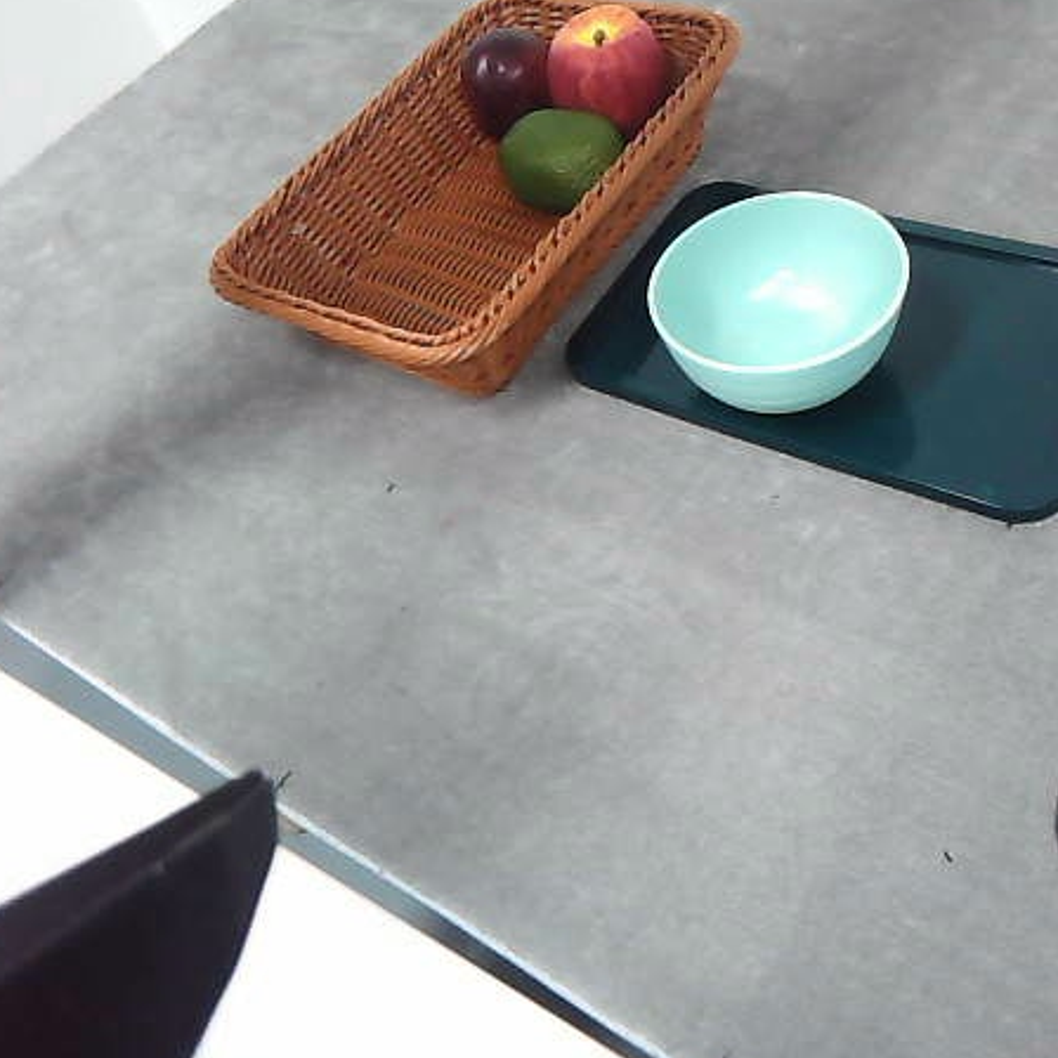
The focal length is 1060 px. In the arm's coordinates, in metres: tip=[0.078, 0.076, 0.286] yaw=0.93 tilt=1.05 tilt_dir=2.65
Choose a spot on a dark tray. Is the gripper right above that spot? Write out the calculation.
Dark tray: pixel (990, 397)
Spot straight below the gripper: below the picture
Error right in the picture: about 0.090 m
Error up in the picture: about 0.308 m
Picture right, in the arm's axes = (cos(yaw), sin(yaw)) = (cos(0.93), sin(0.93)) = (0.598, 0.802)
Picture up, in the arm's axes = (-sin(yaw), cos(yaw)) = (-0.802, 0.598)
Move = error right * picture right + error up * picture up = 0.090 * (0.598, 0.802) + 0.308 * (-0.802, 0.598) = (-0.193, 0.256) m
Goal = tip + move = (0.078, 0.076) + (-0.193, 0.256) = (-0.115, 0.332) m
Length of the move = sqrt((-0.193)^2 + 0.256^2) = 0.321 m
Lined up (within 0.02 m)? 0.321 >= 0.02, so no
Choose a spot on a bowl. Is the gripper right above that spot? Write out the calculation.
Bowl: pixel (775, 296)
Spot straight below the gripper: below the picture
Error right in the picture: about -0.003 m
Error up in the picture: about 0.381 m
Picture right, in the arm's axes = (cos(yaw), sin(yaw)) = (cos(0.93), sin(0.93)) = (0.598, 0.802)
Picture up, in the arm's axes = (-sin(yaw), cos(yaw)) = (-0.802, 0.598)
Move = error right * picture right + error up * picture up = -0.003 * (0.598, 0.802) + 0.381 * (-0.802, 0.598) = (-0.307, 0.225) m
Goal = tip + move = (0.078, 0.076) + (-0.307, 0.225) = (-0.229, 0.301) m
Length of the move = sqrt((-0.307)^2 + 0.225^2) = 0.381 m
Lined up (within 0.02 m)? 0.381 >= 0.02, so no
